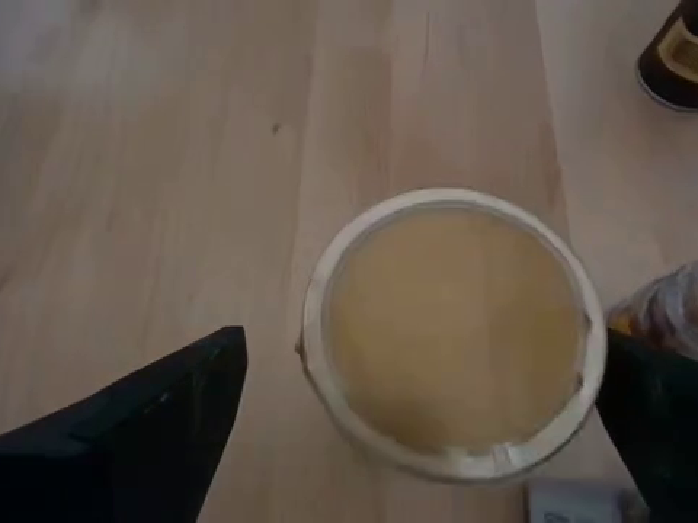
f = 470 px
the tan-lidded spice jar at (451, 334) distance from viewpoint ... 3.5in
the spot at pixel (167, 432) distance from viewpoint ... 3.0in
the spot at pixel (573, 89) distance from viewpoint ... 9.8in
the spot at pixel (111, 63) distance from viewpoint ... 10.3in
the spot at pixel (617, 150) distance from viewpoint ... 9.2in
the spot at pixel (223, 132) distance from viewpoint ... 9.5in
